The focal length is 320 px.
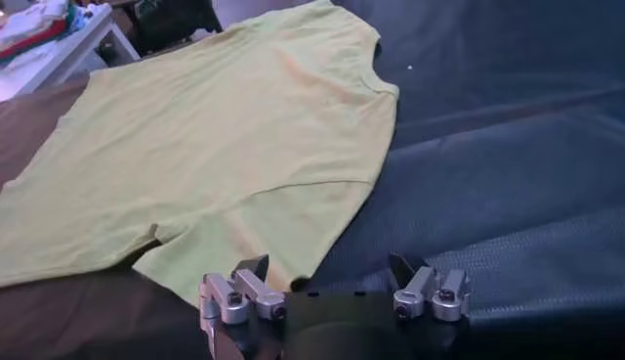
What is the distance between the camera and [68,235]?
403 mm

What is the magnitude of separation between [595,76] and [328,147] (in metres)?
0.26

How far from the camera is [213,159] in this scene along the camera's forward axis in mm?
401

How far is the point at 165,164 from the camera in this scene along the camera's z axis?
430 millimetres

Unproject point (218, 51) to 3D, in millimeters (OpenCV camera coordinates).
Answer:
(-183, -254, 609)

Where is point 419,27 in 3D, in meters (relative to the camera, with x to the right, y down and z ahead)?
(0.144, -0.215, 0.437)

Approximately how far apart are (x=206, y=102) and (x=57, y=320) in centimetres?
33.4

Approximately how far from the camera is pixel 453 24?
0.42m

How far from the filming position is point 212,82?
0.54 meters

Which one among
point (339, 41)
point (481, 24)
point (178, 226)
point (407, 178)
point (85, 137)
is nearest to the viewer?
point (407, 178)

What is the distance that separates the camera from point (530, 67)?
328 millimetres

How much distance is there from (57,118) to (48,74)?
397 millimetres

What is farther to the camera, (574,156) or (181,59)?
(181,59)

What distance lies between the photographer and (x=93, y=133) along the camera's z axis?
22.40 inches

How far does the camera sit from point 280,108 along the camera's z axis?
424 mm

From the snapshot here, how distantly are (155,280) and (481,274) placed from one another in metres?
0.27

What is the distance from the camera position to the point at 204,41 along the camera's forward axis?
2.113ft

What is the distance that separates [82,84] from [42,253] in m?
0.52

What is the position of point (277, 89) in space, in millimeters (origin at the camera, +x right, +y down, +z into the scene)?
(-52, -135, 455)

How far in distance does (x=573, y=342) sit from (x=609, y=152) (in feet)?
0.49

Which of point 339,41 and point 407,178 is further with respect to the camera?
point 339,41

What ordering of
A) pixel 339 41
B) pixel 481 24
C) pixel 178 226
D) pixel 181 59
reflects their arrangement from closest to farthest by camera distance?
1. pixel 178 226
2. pixel 481 24
3. pixel 339 41
4. pixel 181 59

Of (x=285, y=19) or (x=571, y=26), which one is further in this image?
(x=285, y=19)
